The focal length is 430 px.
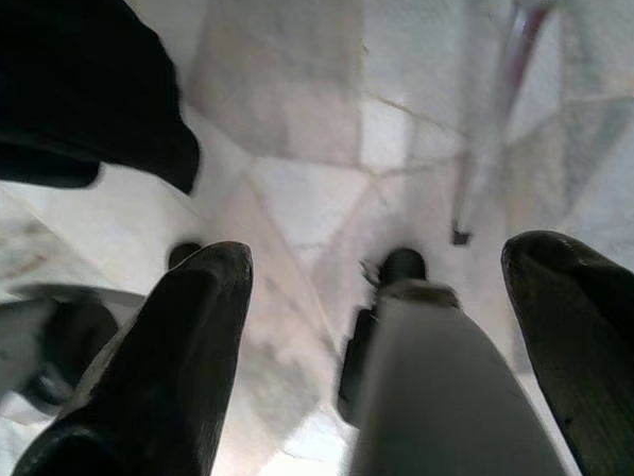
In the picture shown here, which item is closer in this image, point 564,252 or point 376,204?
point 564,252

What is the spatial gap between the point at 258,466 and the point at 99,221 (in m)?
0.462

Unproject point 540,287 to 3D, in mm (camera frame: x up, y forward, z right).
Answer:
(-10, 83, 43)

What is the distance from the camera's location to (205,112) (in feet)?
2.128

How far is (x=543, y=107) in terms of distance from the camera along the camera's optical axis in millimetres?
578

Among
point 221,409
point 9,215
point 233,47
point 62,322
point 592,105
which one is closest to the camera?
point 221,409

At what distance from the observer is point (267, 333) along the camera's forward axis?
0.659m

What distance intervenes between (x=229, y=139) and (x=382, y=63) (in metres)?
0.247

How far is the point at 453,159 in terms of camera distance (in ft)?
1.961

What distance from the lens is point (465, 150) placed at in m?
0.595

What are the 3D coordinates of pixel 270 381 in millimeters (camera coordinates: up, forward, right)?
(-221, 663, -72)

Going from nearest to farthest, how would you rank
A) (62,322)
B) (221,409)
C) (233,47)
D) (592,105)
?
(221,409), (62,322), (592,105), (233,47)

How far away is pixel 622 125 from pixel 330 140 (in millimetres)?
389

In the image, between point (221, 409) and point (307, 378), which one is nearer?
point (221, 409)

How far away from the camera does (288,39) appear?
0.623 m

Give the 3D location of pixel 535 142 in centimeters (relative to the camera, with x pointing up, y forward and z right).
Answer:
(12.9, 58.3, 29.8)

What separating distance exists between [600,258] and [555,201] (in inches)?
22.74

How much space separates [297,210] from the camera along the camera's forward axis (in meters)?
0.638

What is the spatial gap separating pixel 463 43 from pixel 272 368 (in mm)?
543

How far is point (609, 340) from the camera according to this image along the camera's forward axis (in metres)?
0.064

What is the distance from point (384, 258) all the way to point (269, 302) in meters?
0.187

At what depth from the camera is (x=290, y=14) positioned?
2.035 feet

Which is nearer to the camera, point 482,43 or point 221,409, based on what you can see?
point 221,409
